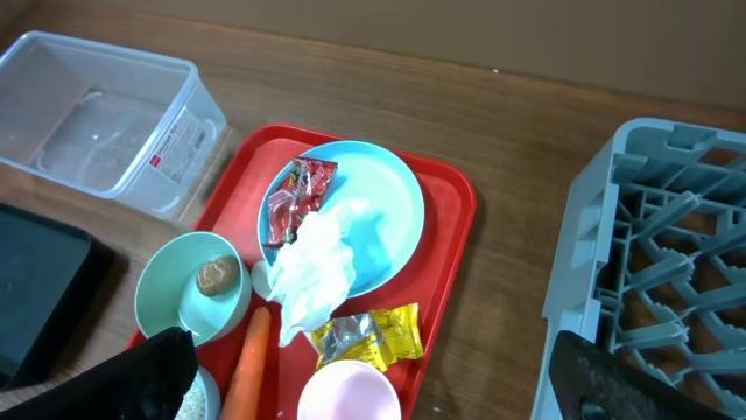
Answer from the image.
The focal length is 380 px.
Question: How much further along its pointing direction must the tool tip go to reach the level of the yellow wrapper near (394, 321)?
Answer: The yellow wrapper near (394, 321): 18cm.

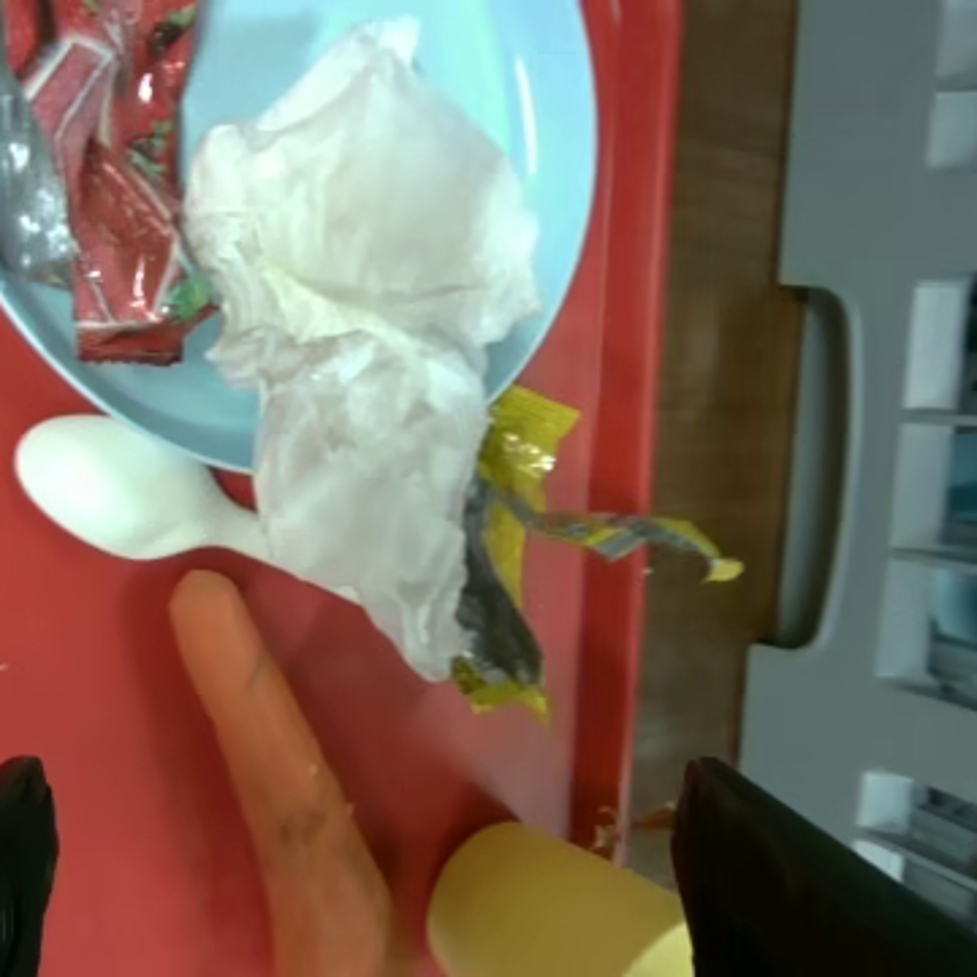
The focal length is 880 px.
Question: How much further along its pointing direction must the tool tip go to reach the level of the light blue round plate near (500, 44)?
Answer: The light blue round plate near (500, 44): 22cm.

